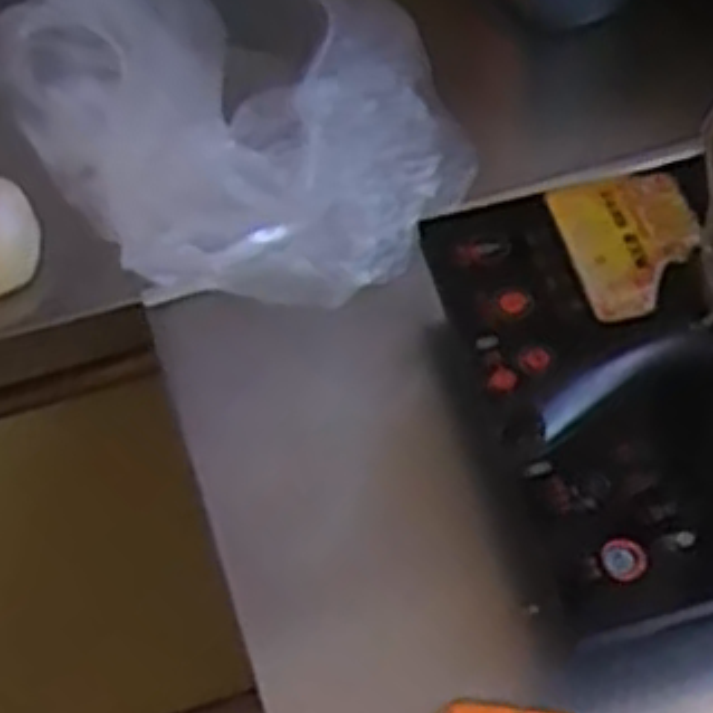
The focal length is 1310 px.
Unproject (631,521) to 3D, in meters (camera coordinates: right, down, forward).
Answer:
(0.140, 0.085, 0.665)

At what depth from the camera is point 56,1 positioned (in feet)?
2.860

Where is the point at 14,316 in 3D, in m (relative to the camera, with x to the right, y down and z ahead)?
(-0.225, -0.026, 0.871)

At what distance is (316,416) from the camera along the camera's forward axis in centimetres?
81.7

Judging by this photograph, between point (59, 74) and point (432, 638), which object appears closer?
point (432, 638)

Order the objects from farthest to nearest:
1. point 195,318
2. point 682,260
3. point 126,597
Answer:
point 126,597 → point 195,318 → point 682,260

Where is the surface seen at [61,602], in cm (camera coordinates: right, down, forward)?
(-26.9, 22.4, 119.3)

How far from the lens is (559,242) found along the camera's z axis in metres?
0.766

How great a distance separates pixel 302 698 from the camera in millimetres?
672

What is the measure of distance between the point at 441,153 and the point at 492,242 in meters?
0.062

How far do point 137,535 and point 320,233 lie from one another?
53.0 centimetres

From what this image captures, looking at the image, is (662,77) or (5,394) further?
(662,77)

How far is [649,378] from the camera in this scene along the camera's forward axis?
746mm

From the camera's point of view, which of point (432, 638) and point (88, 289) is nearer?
point (432, 638)

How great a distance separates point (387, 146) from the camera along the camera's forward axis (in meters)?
0.759

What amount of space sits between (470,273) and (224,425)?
0.184 meters

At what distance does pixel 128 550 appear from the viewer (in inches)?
46.22

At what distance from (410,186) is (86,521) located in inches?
20.13

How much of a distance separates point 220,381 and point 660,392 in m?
0.271

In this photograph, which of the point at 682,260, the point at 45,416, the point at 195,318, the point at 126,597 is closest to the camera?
the point at 682,260

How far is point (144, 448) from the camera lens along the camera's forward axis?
107.4 centimetres

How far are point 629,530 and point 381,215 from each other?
0.219 metres

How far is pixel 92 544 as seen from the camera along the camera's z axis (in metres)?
1.148
